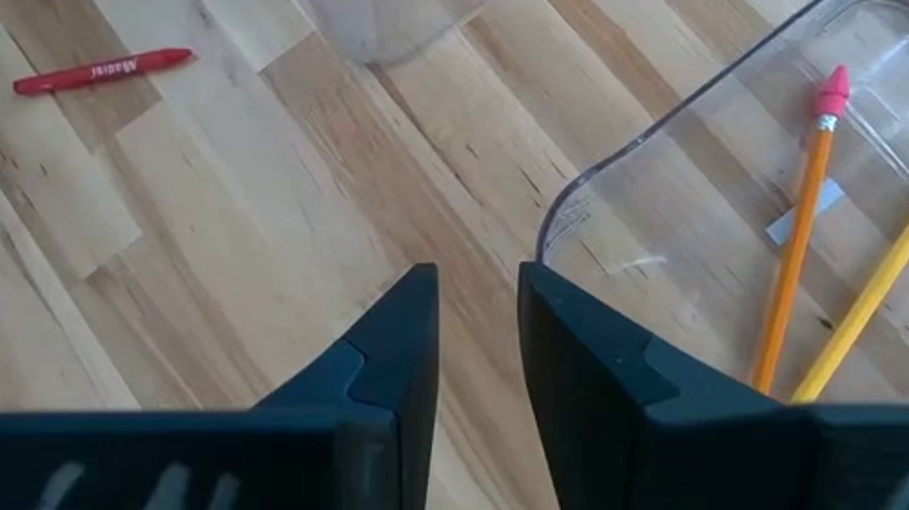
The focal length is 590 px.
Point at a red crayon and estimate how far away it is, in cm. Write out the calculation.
Location: (104, 73)
Edges: (13, 90), (193, 53)
Size in the image = sqrt((193 - 13)^2 + (90 - 53)^2) = 184 px
Physical size: about 9.2 cm
Depth = focal length * physical size / size in the image = 590 * 9.2 / 184 = 29.5 cm
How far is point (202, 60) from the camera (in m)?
0.293
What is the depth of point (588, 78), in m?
0.285
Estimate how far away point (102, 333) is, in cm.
27.1
